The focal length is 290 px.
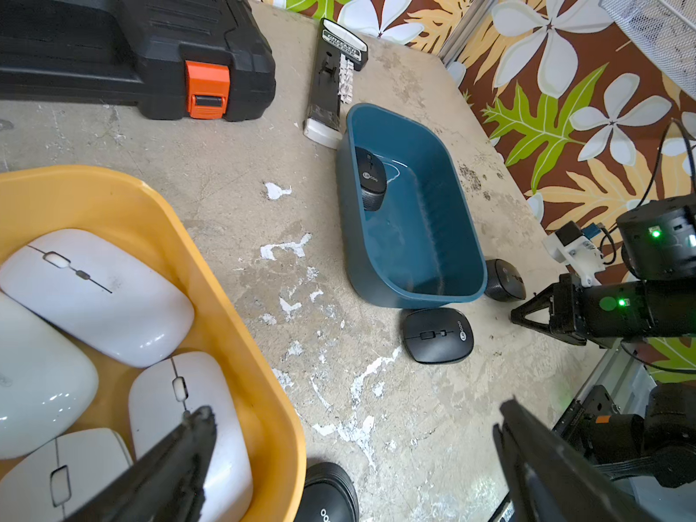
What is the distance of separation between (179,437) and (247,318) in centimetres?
18.8

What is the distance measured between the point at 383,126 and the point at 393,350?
0.275 meters

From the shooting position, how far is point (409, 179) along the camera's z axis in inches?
17.64

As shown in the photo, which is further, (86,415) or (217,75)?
(217,75)

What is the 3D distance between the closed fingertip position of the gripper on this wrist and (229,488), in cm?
15.1

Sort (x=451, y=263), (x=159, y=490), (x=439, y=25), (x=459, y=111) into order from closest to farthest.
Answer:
1. (x=159, y=490)
2. (x=451, y=263)
3. (x=459, y=111)
4. (x=439, y=25)

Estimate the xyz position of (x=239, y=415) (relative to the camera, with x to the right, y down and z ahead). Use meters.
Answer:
(-0.082, 0.110, 0.229)

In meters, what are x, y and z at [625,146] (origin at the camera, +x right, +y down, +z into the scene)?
(0.524, -0.202, 0.519)

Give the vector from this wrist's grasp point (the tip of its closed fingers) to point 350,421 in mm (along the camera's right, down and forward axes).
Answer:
(-3, 87, 172)

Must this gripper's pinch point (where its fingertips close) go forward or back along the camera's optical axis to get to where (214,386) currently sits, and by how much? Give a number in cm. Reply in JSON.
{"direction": "forward", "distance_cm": 11.5}

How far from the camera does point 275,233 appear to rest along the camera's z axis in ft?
1.017

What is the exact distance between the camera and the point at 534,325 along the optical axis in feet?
1.252

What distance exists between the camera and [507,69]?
662 mm

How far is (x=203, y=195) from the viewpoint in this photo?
0.955ft

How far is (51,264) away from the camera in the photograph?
0.197 m

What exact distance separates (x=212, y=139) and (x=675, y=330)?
0.496m

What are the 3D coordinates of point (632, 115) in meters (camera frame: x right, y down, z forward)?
(0.523, -0.249, 0.503)

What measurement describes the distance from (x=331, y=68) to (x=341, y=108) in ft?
0.213

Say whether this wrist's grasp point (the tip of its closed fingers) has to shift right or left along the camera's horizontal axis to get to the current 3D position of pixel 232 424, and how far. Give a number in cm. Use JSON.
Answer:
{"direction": "left", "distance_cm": 8.3}

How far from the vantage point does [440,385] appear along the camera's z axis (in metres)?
0.326

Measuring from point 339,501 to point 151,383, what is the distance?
0.151 meters

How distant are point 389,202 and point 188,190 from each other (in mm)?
244

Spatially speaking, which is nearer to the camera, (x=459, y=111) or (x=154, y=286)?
(x=154, y=286)

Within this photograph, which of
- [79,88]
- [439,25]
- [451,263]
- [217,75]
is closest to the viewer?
[79,88]

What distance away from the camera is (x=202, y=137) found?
317 millimetres

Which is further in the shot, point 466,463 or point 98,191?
point 466,463

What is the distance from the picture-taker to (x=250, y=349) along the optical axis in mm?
191
